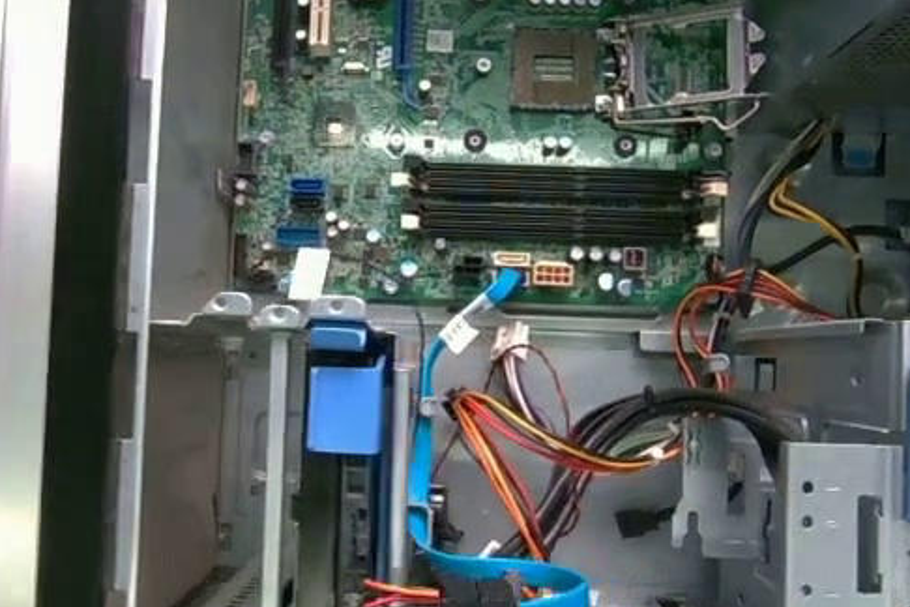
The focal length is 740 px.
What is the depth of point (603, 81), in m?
0.366
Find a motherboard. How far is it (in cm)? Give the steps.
Pixel: (499, 60)
Endpoints: (245, 69), (746, 90)
Size in pixels = √((746 - 245)² + (90 - 69)²) = 501 px
True size ≈ 24.2 cm
Distance = focal length · true size / size in pixels = 740 · 24.2 / 501 = 35.7 cm
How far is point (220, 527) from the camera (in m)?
0.372
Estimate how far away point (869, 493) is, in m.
0.214
